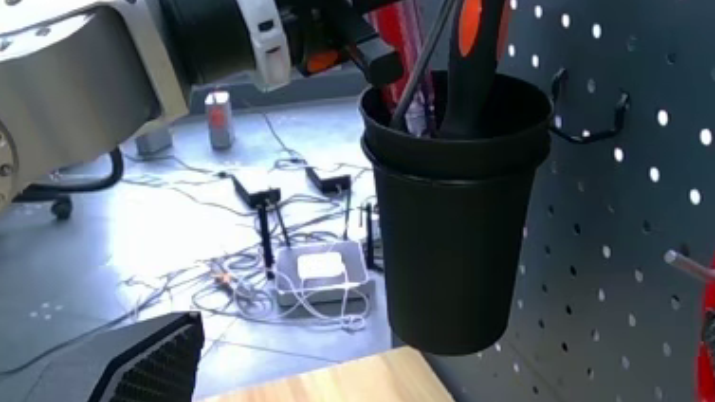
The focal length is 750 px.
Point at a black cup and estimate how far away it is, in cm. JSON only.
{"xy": [452, 194], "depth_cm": 29.6}
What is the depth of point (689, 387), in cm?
30.7
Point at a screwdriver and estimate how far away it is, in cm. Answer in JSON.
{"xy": [482, 19], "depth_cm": 28.6}
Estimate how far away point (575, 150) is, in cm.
34.6
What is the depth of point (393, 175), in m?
0.303
